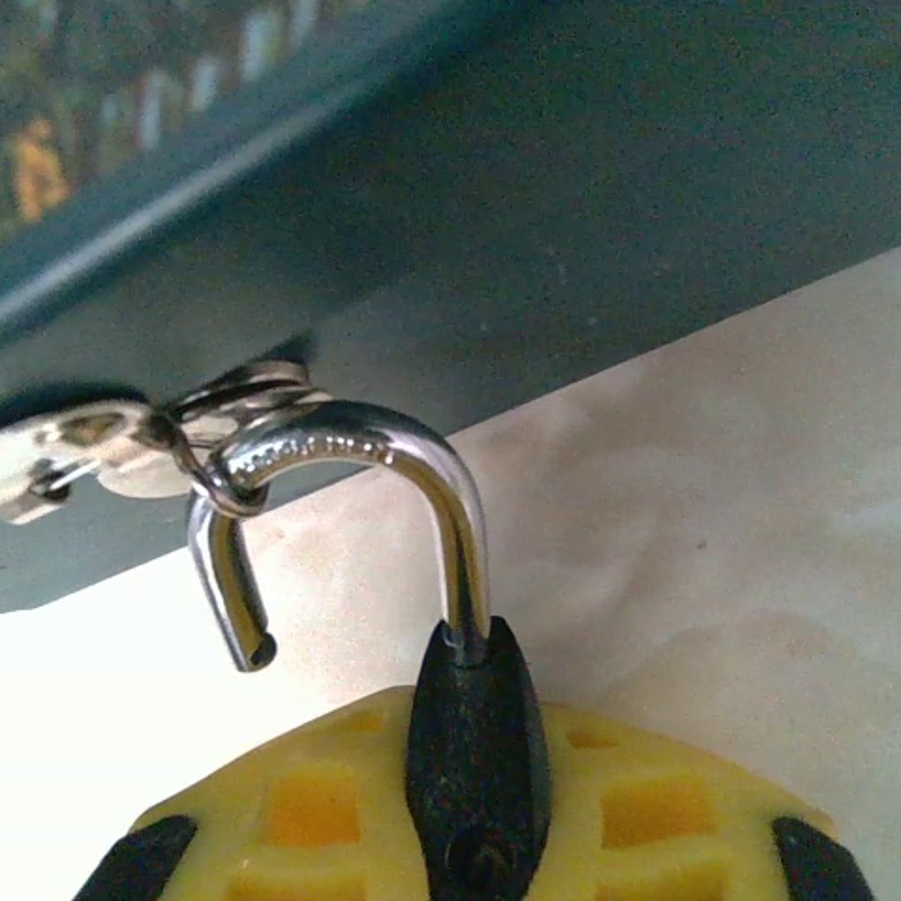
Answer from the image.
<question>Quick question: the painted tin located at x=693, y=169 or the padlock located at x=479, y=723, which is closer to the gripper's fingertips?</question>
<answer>The padlock</answer>
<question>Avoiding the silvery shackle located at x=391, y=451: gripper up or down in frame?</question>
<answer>Down</answer>
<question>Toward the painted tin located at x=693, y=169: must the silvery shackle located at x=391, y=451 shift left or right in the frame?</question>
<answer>Right</answer>
